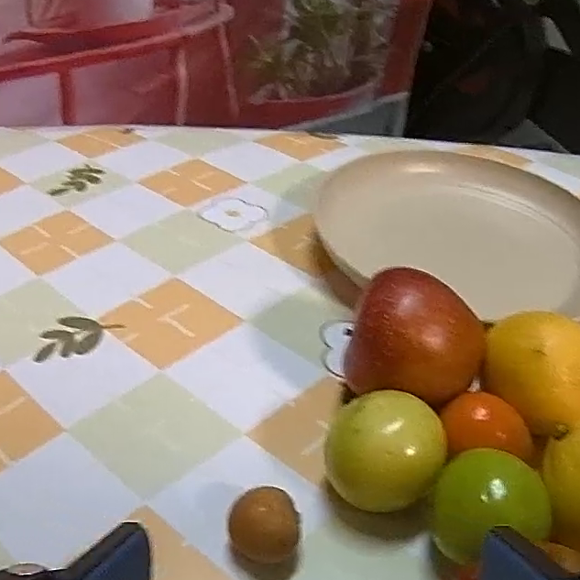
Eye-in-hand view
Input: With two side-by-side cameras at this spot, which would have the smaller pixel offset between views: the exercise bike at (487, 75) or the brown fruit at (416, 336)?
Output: The exercise bike.
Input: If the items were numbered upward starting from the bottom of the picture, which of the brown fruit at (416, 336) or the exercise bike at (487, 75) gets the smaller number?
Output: The brown fruit.
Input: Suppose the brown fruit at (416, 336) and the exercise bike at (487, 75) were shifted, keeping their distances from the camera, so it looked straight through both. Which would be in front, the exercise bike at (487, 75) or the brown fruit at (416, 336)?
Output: The brown fruit.
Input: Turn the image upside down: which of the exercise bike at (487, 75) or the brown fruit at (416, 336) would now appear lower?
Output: The exercise bike.
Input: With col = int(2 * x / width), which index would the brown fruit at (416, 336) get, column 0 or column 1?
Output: Column 1.
